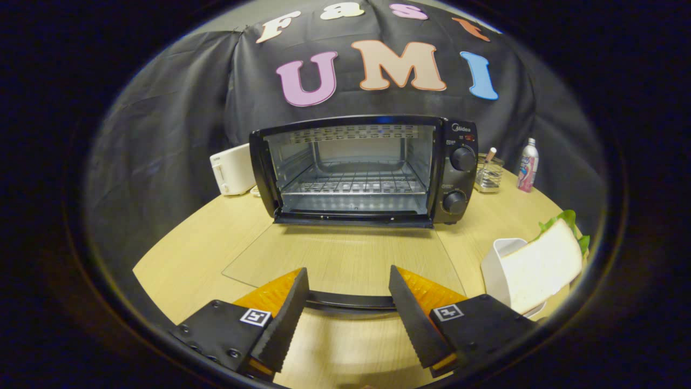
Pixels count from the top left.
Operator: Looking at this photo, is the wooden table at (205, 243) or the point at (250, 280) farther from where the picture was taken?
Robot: The wooden table at (205, 243)
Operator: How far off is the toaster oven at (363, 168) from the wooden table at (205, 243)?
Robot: 440 mm
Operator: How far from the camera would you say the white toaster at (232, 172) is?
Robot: 452 mm
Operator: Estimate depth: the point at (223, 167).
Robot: 433 mm
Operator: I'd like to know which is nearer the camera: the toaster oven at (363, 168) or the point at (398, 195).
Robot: The point at (398, 195)
